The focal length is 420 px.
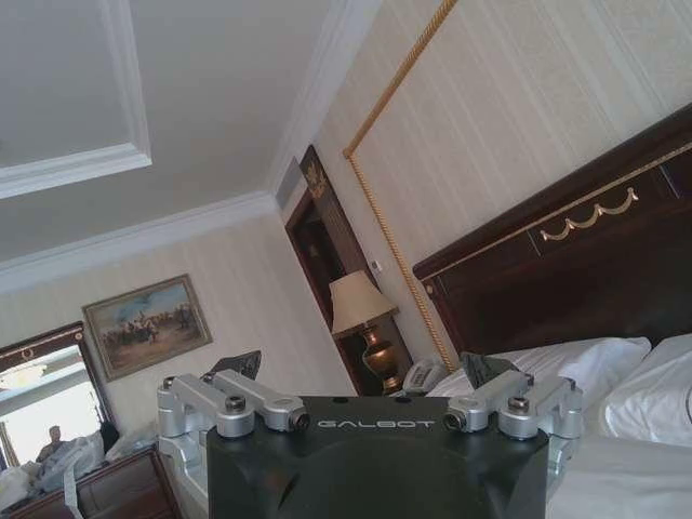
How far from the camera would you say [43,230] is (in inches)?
114.86

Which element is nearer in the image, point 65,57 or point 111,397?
point 65,57

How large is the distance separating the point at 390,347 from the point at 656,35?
6.098 ft

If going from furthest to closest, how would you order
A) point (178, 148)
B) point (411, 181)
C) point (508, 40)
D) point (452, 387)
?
point (178, 148)
point (411, 181)
point (452, 387)
point (508, 40)

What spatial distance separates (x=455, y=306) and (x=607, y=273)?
0.790m

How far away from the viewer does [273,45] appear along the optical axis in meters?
2.215

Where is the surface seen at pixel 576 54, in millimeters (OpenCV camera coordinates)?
(696, -614, 1241)

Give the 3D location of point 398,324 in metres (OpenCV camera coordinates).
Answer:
(0.361, 0.400, 2.698)

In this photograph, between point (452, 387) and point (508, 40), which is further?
point (452, 387)

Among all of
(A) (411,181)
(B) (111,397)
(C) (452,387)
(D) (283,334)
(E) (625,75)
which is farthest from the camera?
(D) (283,334)

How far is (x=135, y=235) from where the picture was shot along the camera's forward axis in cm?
350.3

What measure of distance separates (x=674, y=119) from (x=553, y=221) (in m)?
0.456

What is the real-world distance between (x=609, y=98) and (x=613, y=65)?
88 millimetres

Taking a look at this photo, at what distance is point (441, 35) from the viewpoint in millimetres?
1652

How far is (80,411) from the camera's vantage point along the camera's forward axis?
299.8 cm

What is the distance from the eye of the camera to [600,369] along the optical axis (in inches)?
48.75

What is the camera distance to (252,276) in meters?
3.736

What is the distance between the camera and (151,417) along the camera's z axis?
3147 mm

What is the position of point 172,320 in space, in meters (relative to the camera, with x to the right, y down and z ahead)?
(-1.363, 0.473, 3.402)

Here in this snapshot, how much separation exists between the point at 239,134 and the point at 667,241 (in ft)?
8.200

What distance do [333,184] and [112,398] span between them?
226.6 cm

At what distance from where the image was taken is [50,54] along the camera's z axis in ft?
5.902

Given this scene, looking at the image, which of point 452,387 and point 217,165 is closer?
point 452,387
